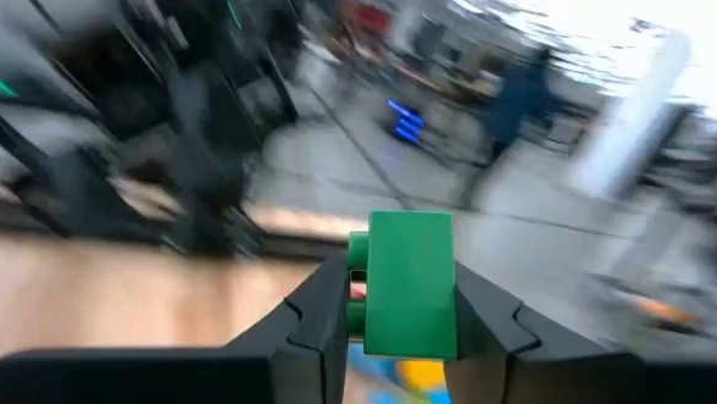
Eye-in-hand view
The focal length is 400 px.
1. Say the depth of the point at (548,14). Tell me briefly.
I'd estimate 14.6 feet.
2. Who is nearer to the camera, the point at (422,59) or the point at (655,275)? Tell me briefly.
That would be the point at (655,275).
3. From the camera's point of view, which is nearer: the point at (383,258) or the point at (521,275)? Tell me briefly.
The point at (383,258).
